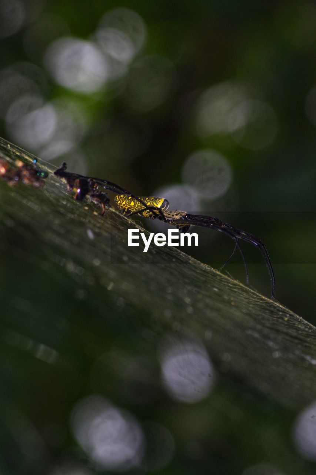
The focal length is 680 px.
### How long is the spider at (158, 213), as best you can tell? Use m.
0.085 meters

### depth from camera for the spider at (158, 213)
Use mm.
251 millimeters

